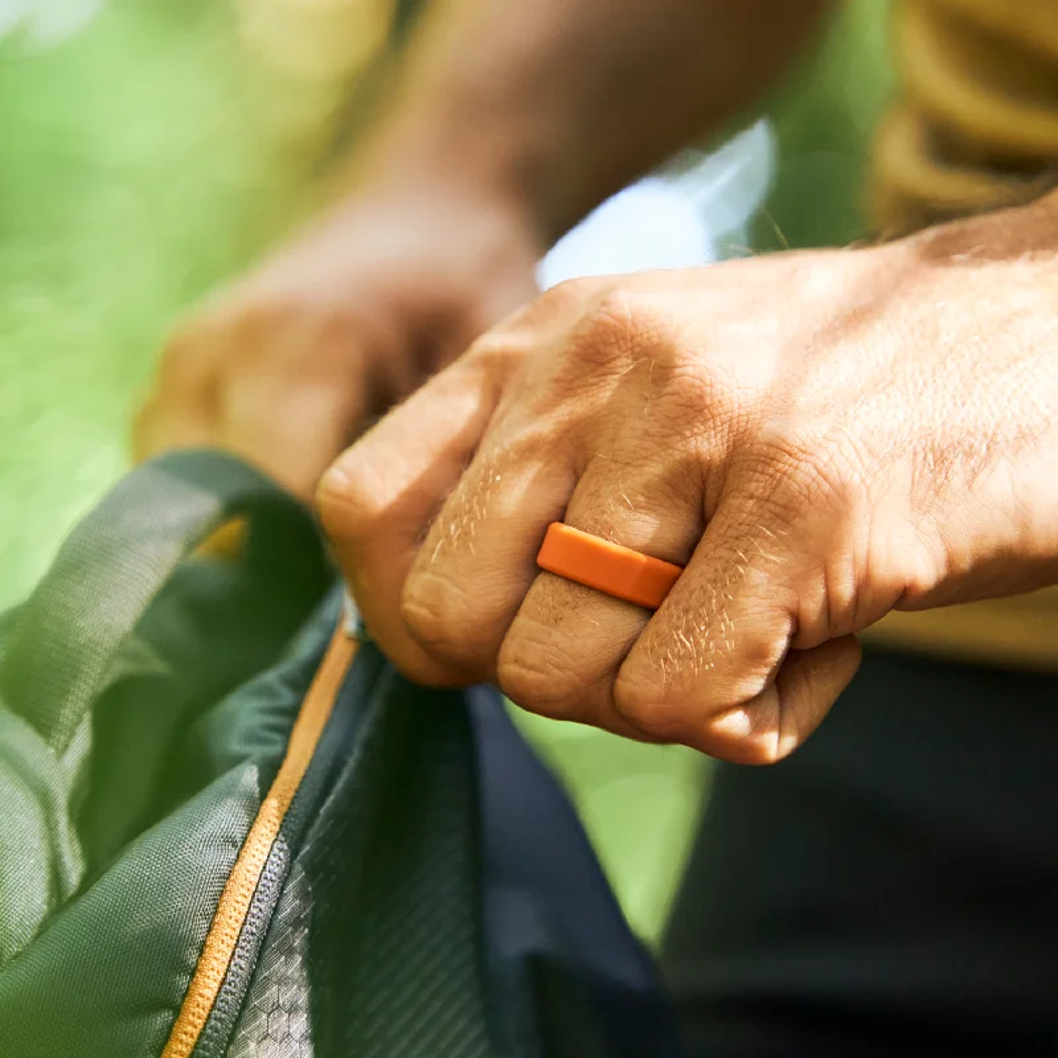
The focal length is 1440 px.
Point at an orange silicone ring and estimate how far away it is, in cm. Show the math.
Pixel: (607, 566)
Edges: (544, 544), (671, 589)
Apparent size = sqrt((671 - 544)^2 + (589 - 544)^2) = 135 px
Physical size ≈ 2.0 cm
Depth = focal length * physical size / apparent size = 1440 * 2.0 / 135 = 21.3 cm
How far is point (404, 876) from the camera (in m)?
0.255
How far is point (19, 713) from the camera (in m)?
0.233
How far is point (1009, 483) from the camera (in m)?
0.210
